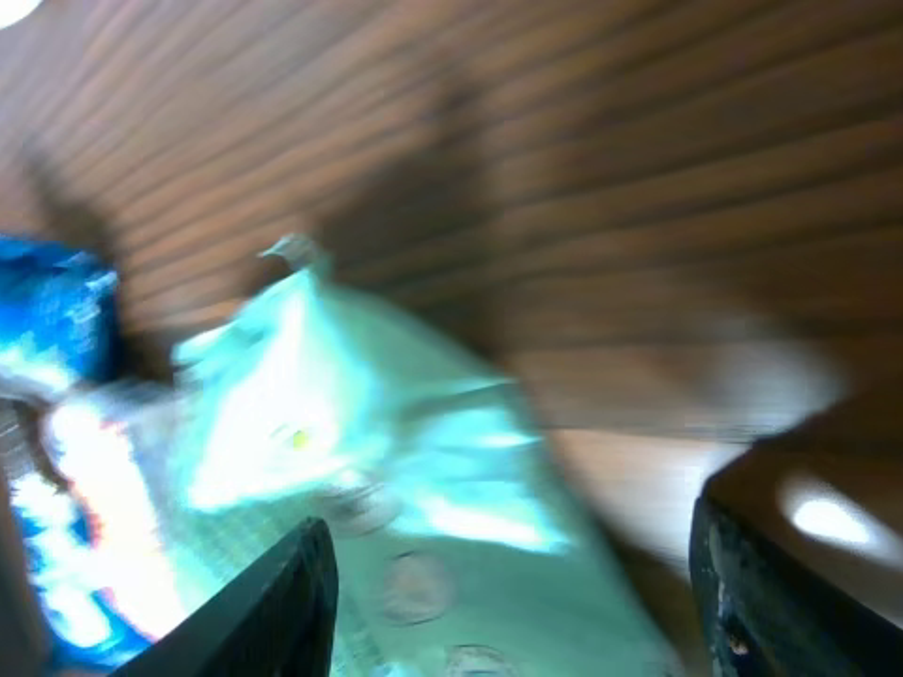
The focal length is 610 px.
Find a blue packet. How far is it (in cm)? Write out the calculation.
Position in the image: (29, 288)
Opposite edges: (24, 239), (24, 395)
Size in pixels = 395 - 239 = 156 px
True size ≈ 4.6 cm
Depth = focal length * true size / size in pixels = 610 * 4.6 / 156 = 18.0 cm
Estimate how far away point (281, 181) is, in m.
0.128
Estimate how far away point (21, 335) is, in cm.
17.8
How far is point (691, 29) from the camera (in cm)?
7.4
